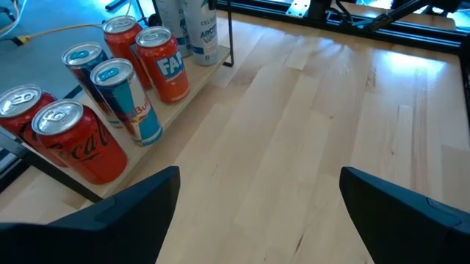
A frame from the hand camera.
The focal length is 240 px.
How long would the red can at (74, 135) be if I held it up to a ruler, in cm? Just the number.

12.9

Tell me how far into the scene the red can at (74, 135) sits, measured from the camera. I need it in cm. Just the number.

26.6

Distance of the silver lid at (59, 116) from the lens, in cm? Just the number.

26.9

